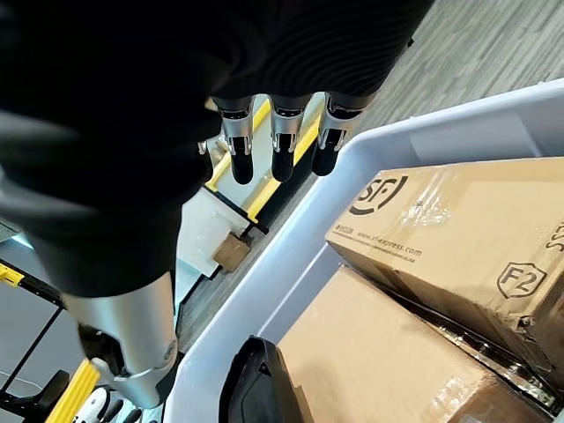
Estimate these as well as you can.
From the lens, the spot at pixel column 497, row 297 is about 13.4 cm away.
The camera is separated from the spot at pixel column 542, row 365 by 13.8 cm.
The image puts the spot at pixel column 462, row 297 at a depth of 14.9 cm.
